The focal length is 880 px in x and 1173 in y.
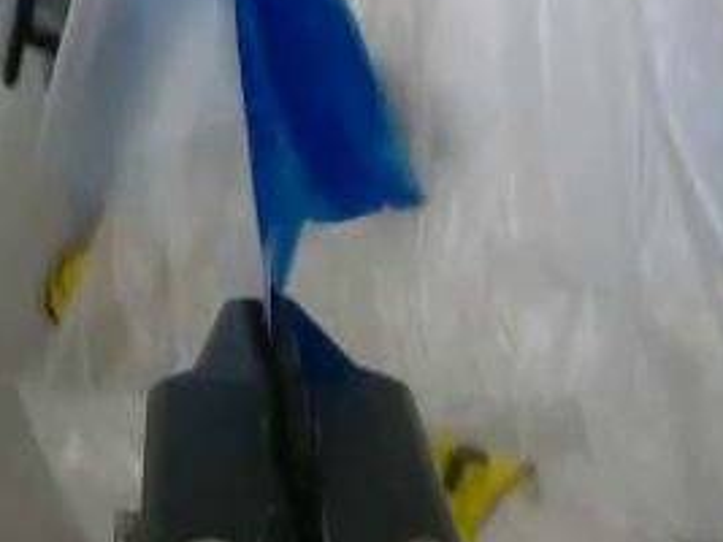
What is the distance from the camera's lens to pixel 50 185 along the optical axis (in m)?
0.32

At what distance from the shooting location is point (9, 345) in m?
0.35

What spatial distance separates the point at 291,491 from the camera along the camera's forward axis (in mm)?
105

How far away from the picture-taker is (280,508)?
0.326 ft

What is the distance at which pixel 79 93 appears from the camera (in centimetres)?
29.9

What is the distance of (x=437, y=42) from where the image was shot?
0.35 m

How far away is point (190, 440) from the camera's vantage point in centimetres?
10.7

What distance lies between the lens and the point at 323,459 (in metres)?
0.11

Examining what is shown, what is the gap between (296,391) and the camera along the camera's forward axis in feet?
0.39
